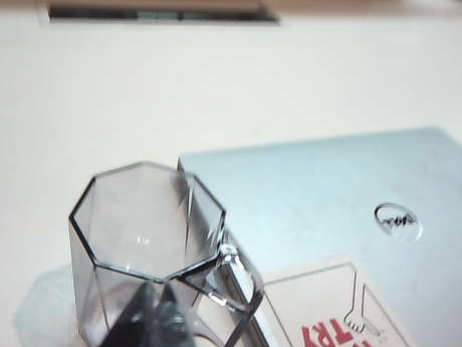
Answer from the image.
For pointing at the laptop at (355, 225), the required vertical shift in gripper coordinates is down.
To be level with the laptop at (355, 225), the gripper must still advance 22 cm.
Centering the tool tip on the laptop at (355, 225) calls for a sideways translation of 13 cm right.
